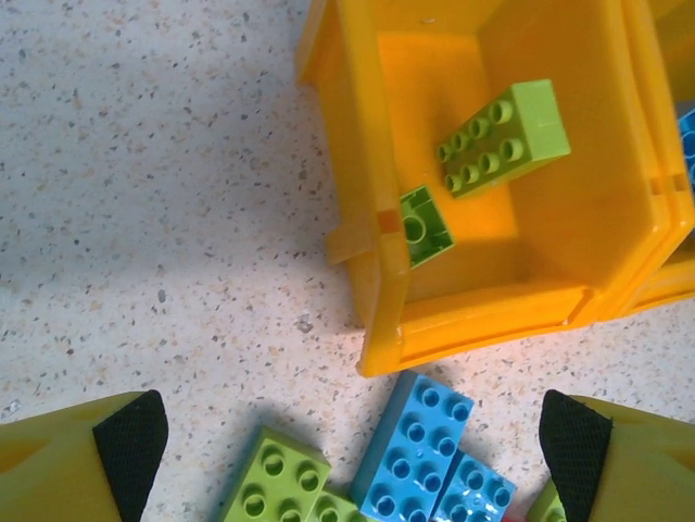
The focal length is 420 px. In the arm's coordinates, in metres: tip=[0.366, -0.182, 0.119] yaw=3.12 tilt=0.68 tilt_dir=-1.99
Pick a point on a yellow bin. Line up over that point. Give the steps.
Yellow bin: pixel (560, 244)
Spot straight below the gripper: (286, 367)
Offset right in the picture ≈ 0.127 m
Offset up in the picture ≈ 0.058 m
Picture right, in the arm's axes = (cos(yaw), sin(yaw)) = (cos(3.12), sin(3.12)) = (-1.000, 0.022)
Picture up, in the arm's axes = (-sin(yaw), cos(yaw)) = (-0.022, -1.000)
Move = offset right · picture right + offset up · picture up = 0.127 · (-1.000, 0.022) + 0.058 · (-0.022, -1.000) = (-0.128, -0.055) m
Goal = tip + move = (0.366, -0.182) + (-0.128, -0.055) = (0.238, -0.237) m
Distance to move = √((-0.128)² + (-0.055)²) = 0.139 m
Lined up already (within 0.02 m)? 0.139 ≥ 0.02, so no
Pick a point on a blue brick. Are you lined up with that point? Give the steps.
Blue brick: pixel (414, 445)
Spot straight below the gripper: (286, 367)
Offset right in the picture ≈ 0.055 m
Offset up in the picture ≈ -0.033 m
Picture right, in the arm's axes = (cos(yaw), sin(yaw)) = (cos(3.12), sin(3.12)) = (-1.000, 0.022)
Picture up, in the arm's axes = (-sin(yaw), cos(yaw)) = (-0.022, -1.000)
Move = offset right · picture right + offset up · picture up = 0.055 · (-1.000, 0.022) + (-0.033) · (-0.022, -1.000) = (-0.054, 0.034) m
Goal = tip + move = (0.366, -0.182) + (-0.054, 0.034) = (0.312, -0.148) m
Distance to move = √((-0.054)² + 0.034²) = 0.064 m
Lined up (within 0.02 m)? 0.064 ≥ 0.02, so no
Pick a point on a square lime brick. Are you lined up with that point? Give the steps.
Square lime brick: pixel (428, 236)
Spot straight below the gripper: (286, 367)
Offset right in the picture ≈ 0.065 m
Offset up in the picture ≈ 0.061 m
Picture right, in the arm's axes = (cos(yaw), sin(yaw)) = (cos(3.12), sin(3.12)) = (-1.000, 0.022)
Picture up, in the arm's axes = (-sin(yaw), cos(yaw)) = (-0.022, -1.000)
Move = offset right · picture right + offset up · picture up = 0.065 · (-1.000, 0.022) + 0.061 · (-0.022, -1.000) = (-0.066, -0.060) m
Goal = tip + move = (0.366, -0.182) + (-0.066, -0.060) = (0.300, -0.242) m
Distance to move = √((-0.066)² + (-0.060)²) = 0.089 m
Lined up (within 0.02 m)? 0.089 ≥ 0.02, so no
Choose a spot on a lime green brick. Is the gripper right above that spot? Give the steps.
Lime green brick: pixel (515, 135)
Spot straight below the gripper: (286, 367)
Offset right in the picture ≈ 0.081 m
Offset up in the picture ≈ 0.095 m
Picture right, in the arm's axes = (cos(yaw), sin(yaw)) = (cos(3.12), sin(3.12)) = (-1.000, 0.022)
Picture up, in the arm's axes = (-sin(yaw), cos(yaw)) = (-0.022, -1.000)
Move = offset right · picture right + offset up · picture up = 0.081 · (-1.000, 0.022) + 0.095 · (-0.022, -1.000) = (-0.083, -0.093) m
Goal = tip + move = (0.366, -0.182) + (-0.083, -0.093) = (0.283, -0.275) m
Distance to move = √((-0.083)² + (-0.093)²) = 0.125 m
Lined up (within 0.02 m)? 0.125 ≥ 0.02, so no
